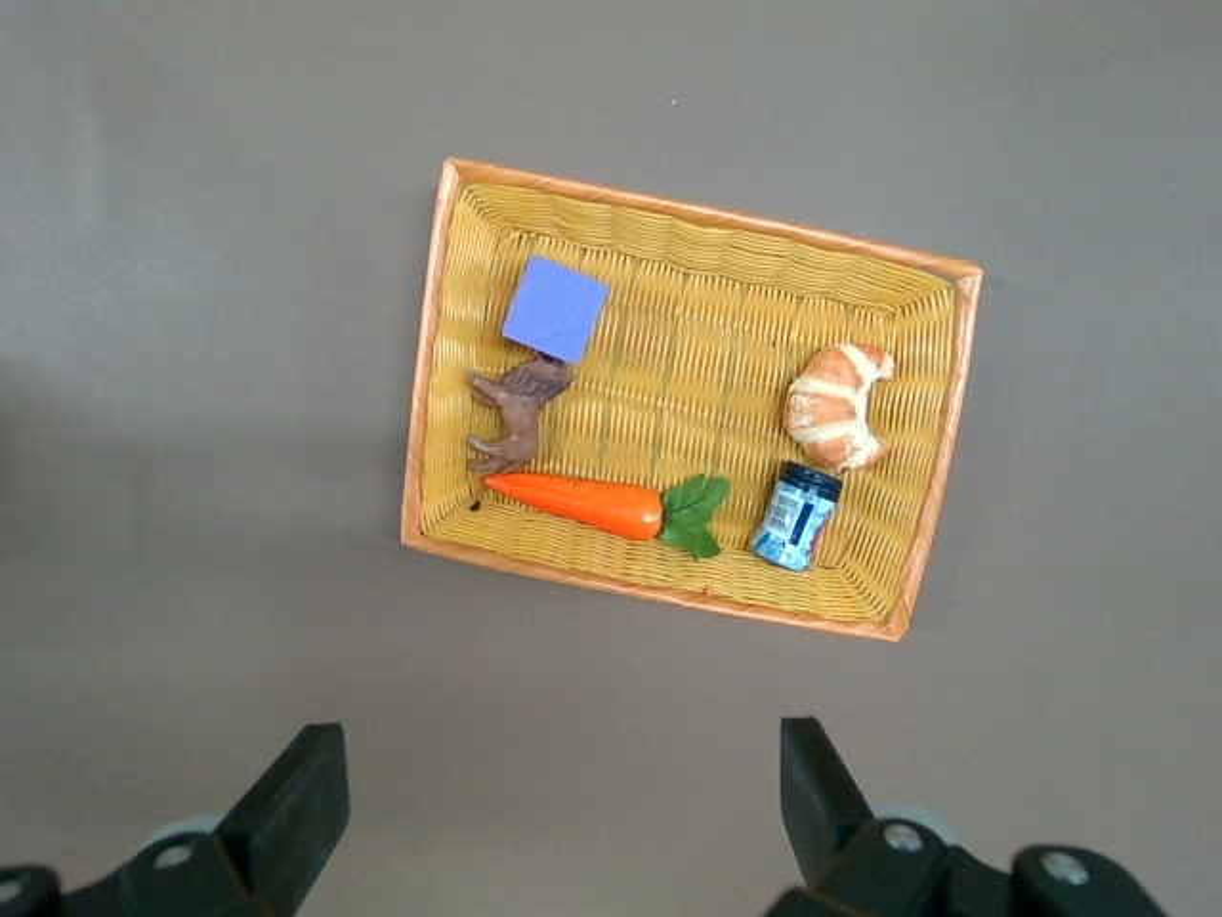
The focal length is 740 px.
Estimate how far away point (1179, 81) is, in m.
0.564
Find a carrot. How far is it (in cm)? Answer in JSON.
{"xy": [631, 511], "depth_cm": 58.1}
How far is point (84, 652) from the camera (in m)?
0.627
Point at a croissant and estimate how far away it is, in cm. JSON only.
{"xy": [825, 405], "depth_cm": 55.3}
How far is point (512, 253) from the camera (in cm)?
57.8
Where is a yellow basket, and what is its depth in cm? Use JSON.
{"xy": [722, 300], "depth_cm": 58.5}
